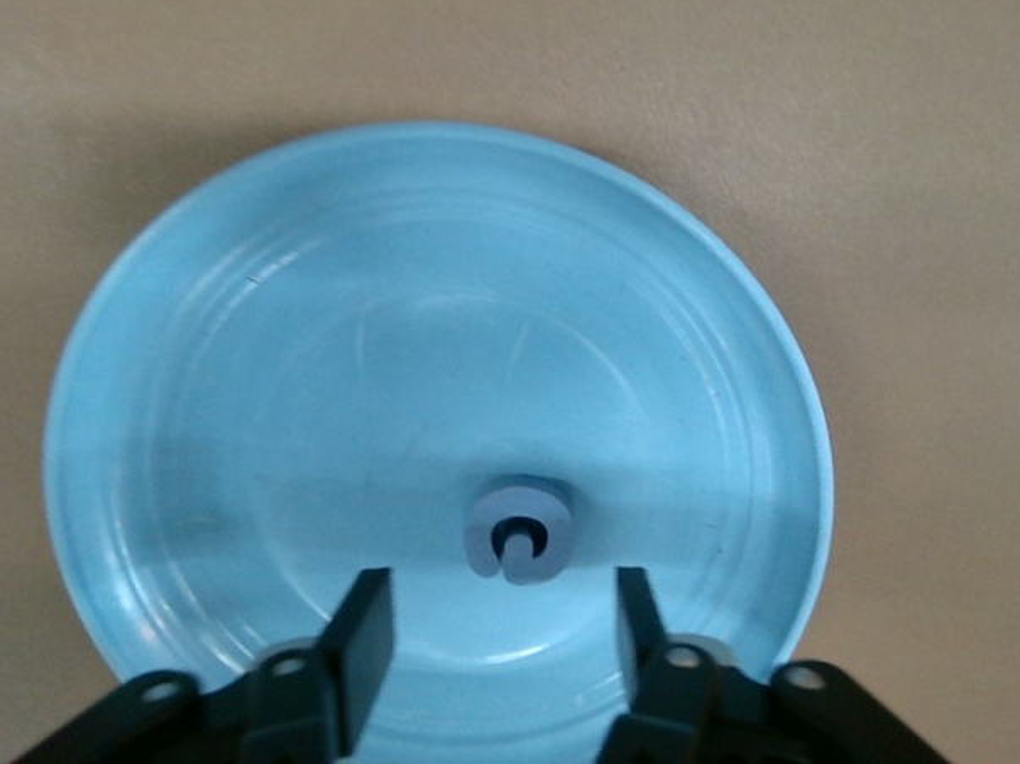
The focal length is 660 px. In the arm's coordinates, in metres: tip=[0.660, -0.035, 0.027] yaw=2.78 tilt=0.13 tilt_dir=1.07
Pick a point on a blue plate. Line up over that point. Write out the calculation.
Blue plate: at (384, 320)
Going straight down, the gripper lands at: (506, 565)
Error right in the picture: about -0.030 m
Error up in the picture: about 0.067 m
Picture right, in the arm's axes = (cos(yaw), sin(yaw)) = (cos(2.78), sin(2.78)) = (-0.935, 0.354)
Picture up, in the arm's axes = (-sin(yaw), cos(yaw)) = (-0.354, -0.935)
Move = error right * picture right + error up * picture up = -0.030 * (-0.935, 0.354) + 0.067 * (-0.354, -0.935) = (0.004, -0.073) m
Goal = tip + move = (0.660, -0.035) + (0.004, -0.073) = (0.664, -0.108) m
Distance to move = sqrt(0.004^2 + (-0.073)^2) = 0.073 m
Lined up before moving (within 0.02 m)? 0.073 >= 0.02, so no
